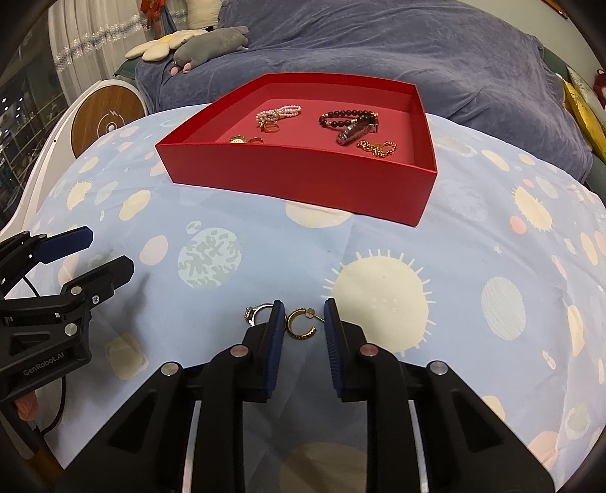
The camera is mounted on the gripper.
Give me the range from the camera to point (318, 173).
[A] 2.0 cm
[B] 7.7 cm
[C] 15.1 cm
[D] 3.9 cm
C
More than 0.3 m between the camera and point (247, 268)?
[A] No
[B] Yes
A
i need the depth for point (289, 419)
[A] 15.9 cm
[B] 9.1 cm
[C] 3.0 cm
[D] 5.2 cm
B
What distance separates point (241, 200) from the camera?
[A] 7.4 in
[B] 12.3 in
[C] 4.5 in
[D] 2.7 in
A
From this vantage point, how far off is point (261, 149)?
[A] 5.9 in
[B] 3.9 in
A
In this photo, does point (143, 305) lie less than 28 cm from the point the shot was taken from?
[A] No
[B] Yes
B
